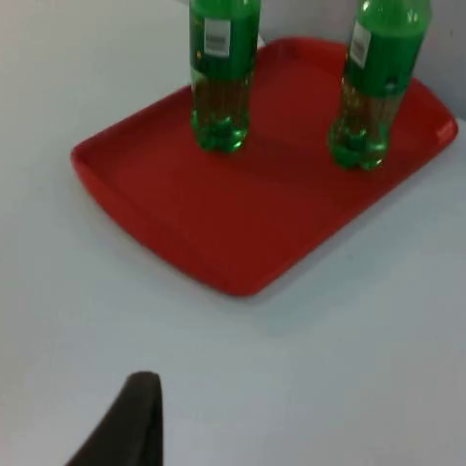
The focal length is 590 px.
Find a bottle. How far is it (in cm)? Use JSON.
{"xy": [390, 26], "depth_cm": 48.3}
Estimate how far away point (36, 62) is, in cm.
74.4
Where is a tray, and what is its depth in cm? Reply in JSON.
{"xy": [235, 218], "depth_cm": 56.5}
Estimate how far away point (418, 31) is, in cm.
48.4
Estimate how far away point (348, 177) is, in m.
0.601
